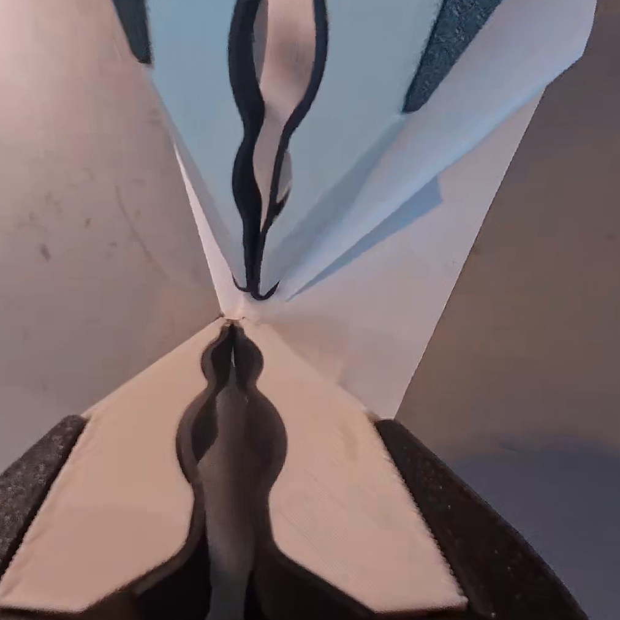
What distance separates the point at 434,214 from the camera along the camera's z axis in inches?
7.15

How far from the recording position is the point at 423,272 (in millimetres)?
175

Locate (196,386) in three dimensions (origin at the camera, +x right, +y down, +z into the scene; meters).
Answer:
(-0.025, 0.017, 0.102)

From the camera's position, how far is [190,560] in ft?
0.210

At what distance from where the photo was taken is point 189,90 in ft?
0.385

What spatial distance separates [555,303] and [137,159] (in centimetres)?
14.8

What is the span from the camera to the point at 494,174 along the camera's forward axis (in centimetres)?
19.1

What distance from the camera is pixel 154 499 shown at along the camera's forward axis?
0.073 m

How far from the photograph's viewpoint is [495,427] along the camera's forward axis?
16.5 centimetres

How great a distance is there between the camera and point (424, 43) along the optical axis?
10.8 cm

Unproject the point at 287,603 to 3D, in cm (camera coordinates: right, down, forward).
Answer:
(-0.3, 4.4, 6.8)

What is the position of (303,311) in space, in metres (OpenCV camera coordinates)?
(-0.003, 0.002, 0.162)

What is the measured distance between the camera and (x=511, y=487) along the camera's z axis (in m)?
0.160
